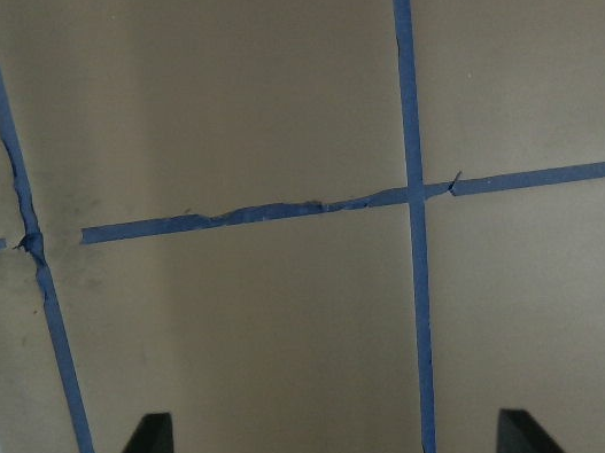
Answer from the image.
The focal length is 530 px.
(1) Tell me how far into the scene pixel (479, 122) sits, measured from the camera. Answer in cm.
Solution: The camera is 32.8 cm from pixel (479, 122).
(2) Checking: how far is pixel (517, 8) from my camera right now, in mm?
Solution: That's 313 mm.
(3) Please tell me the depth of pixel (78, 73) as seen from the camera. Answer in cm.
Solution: It's about 30.3 cm away.
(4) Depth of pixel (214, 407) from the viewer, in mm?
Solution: 363 mm from the camera.
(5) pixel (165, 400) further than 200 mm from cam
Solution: yes
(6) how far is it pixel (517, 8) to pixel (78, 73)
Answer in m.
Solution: About 0.258 m.
